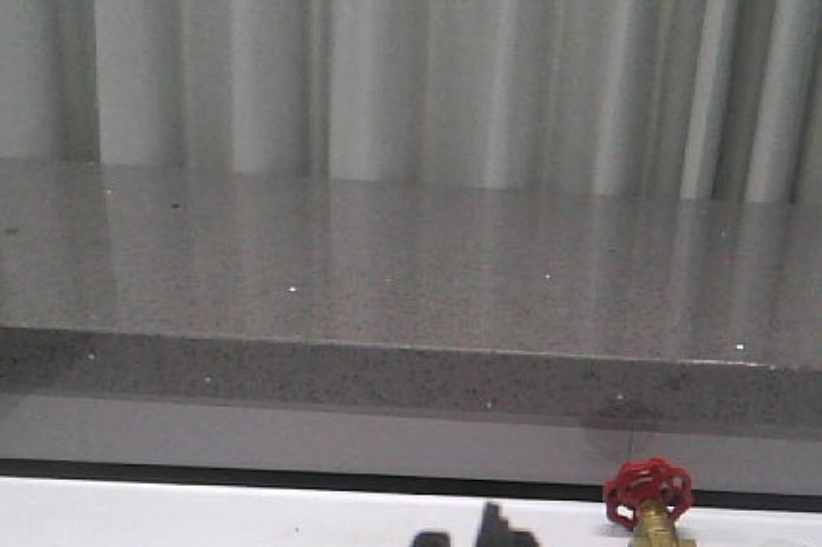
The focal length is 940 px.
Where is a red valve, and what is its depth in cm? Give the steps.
Location: (642, 482)
Edge pixels: (604, 500), (691, 484)
Size in the image = √((691 - 604)² + (500 - 484)²) = 88 px
Actual size ≈ 5.0 cm
Distance from the camera = focal length × actual size / size in the image = 940 × 5.0 / 88 = 53.4 cm
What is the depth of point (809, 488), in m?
0.592
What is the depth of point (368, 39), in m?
1.081
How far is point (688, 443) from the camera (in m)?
0.580
